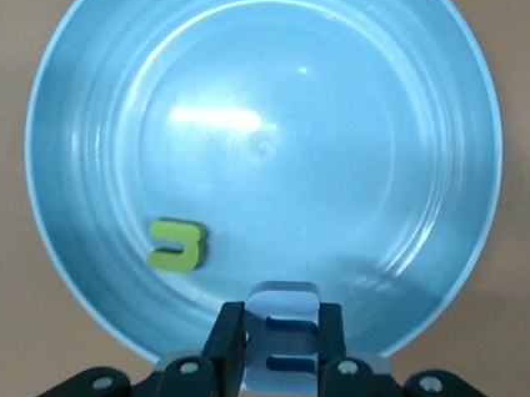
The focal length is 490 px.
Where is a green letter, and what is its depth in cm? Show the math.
Pixel: (193, 247)
Edge pixels: (174, 270), (178, 221)
Apparent size = √((178 - 174)² + (270 - 221)²) = 49 px
Real size ≈ 2.2 cm
Distance = focal length · real size / apparent size = 490 · 2.2 / 49 = 22.0 cm
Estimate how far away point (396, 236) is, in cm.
21.9
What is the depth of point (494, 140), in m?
0.19
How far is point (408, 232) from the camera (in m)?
0.22
